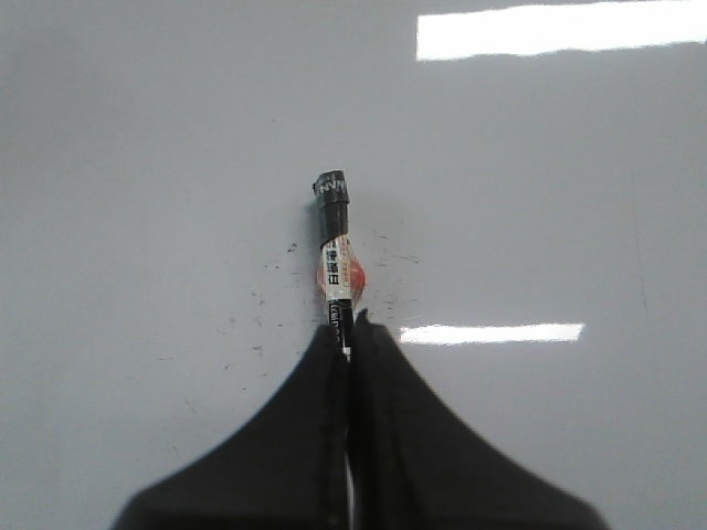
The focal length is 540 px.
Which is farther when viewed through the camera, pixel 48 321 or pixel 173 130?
pixel 173 130

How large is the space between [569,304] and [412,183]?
0.125 m

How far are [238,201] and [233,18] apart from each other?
0.453ft

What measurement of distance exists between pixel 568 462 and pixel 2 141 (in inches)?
16.63

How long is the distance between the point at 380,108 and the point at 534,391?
208mm

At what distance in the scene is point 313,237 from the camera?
0.354 metres

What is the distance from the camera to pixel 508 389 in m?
0.329

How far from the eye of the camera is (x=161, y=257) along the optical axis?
1.163 feet

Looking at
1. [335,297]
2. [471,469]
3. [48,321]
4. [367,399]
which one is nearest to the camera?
[471,469]

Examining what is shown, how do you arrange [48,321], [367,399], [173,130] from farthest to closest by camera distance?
[173,130] > [48,321] > [367,399]

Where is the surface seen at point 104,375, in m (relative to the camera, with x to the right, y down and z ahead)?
(-0.155, 0.084, 0.338)

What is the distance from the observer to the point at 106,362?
0.340 m

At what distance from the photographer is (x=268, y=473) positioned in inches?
2.53

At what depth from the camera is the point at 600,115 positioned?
1.206 ft

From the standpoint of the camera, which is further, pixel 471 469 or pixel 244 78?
pixel 244 78

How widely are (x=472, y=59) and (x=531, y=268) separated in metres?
0.152

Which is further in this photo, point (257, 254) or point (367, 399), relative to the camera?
point (257, 254)

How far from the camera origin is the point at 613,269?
344 mm

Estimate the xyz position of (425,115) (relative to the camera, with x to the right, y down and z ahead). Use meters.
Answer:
(0.049, -0.086, 0.371)

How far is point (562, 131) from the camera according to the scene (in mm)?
366

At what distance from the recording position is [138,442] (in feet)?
1.077

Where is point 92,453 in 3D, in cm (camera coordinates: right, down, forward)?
(-15.7, 12.8, 32.8)

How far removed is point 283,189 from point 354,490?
0.905ft
